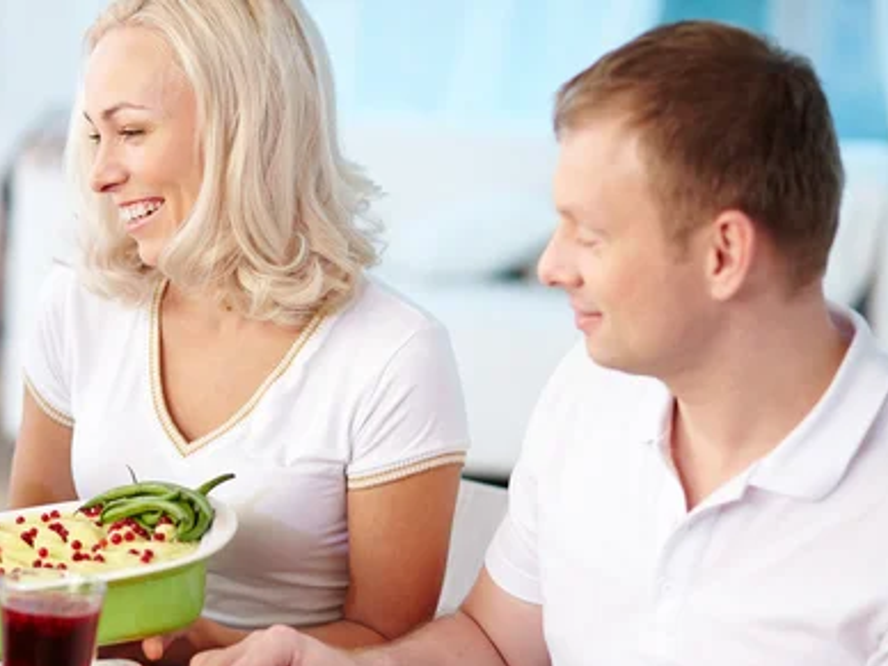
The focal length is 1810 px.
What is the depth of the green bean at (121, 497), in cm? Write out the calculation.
Endpoints: (84, 502), (173, 484)
Actual span ≈ 8.8 cm
Span in pixels = sqrt((173 - 84)^2 + (502 - 484)^2) = 91 px
Distance = focal length * actual span / span in pixels = 1810 * 8.8 / 91 = 175.0 cm
